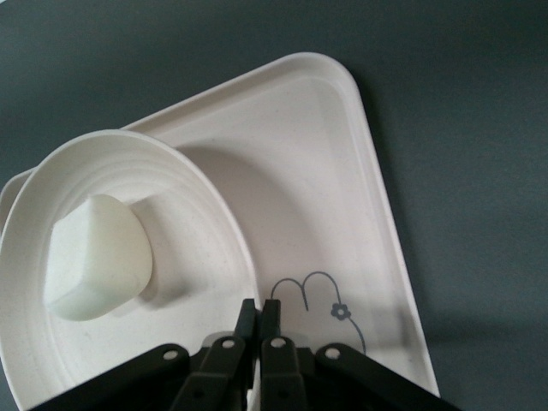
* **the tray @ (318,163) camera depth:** 0.183 m
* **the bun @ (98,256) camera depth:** 0.153 m
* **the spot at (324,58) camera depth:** 0.180 m
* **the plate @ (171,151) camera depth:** 0.154 m
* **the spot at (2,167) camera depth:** 0.282 m
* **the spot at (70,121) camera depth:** 0.256 m
